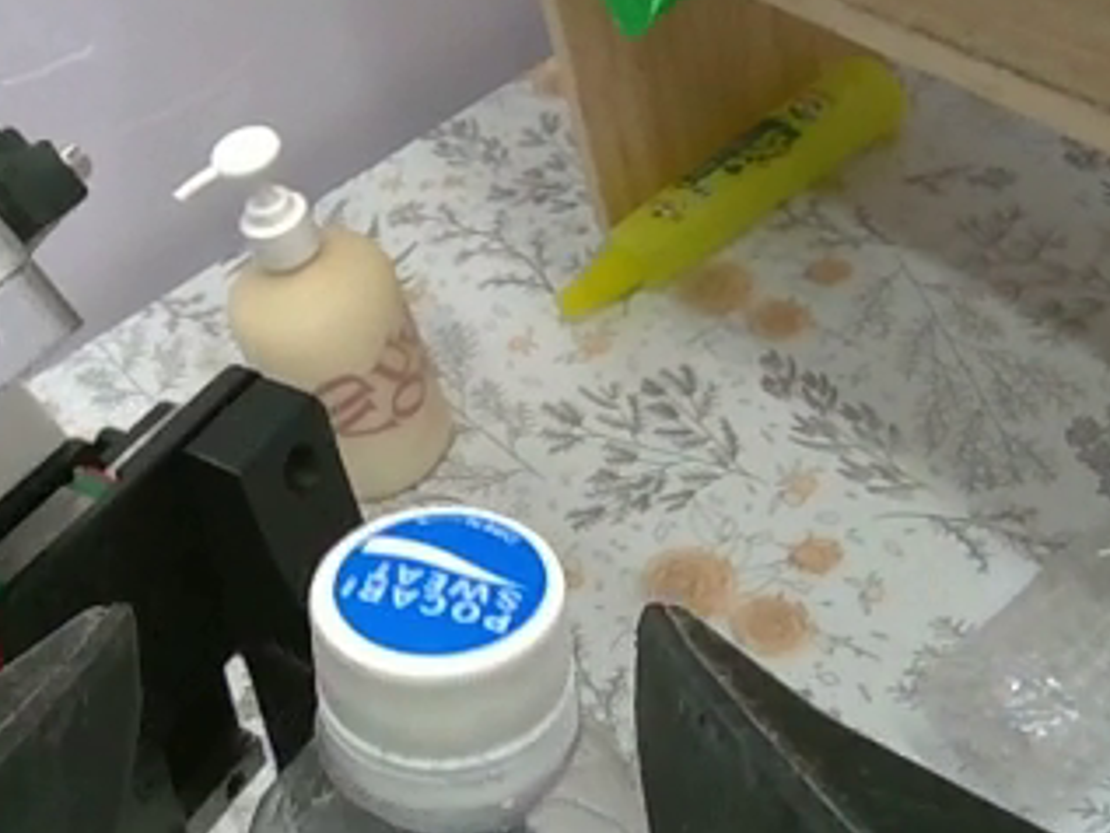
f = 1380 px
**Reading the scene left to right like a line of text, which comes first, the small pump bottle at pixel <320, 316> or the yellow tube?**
the small pump bottle

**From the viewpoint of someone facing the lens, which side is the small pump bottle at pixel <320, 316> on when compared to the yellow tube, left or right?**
right

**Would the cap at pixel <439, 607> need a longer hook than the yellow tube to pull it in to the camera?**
no

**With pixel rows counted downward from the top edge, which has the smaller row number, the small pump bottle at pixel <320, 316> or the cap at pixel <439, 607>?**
the small pump bottle

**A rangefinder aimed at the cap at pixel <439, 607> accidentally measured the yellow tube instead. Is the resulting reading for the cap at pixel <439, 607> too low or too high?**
too high

